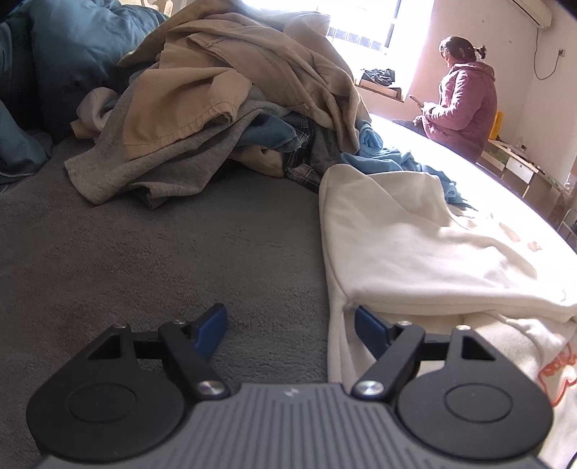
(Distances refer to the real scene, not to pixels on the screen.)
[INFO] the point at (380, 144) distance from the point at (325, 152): 0.137 m
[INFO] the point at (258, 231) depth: 0.229 m
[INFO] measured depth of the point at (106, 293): 0.140 m
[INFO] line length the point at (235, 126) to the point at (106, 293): 0.204 m
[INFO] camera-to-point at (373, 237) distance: 0.243 m
